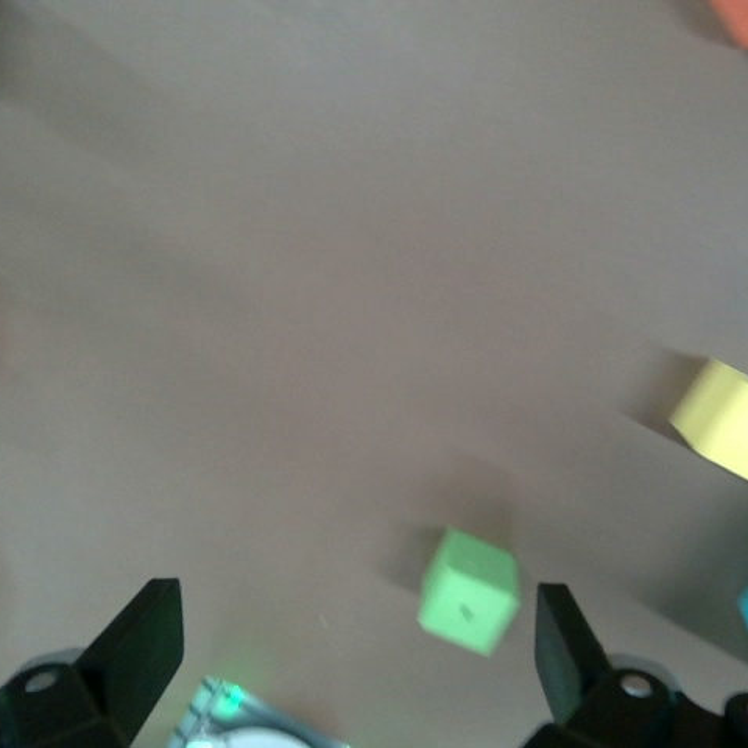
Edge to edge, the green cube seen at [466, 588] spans 8.0 cm.
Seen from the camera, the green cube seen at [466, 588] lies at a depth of 47.7 cm.
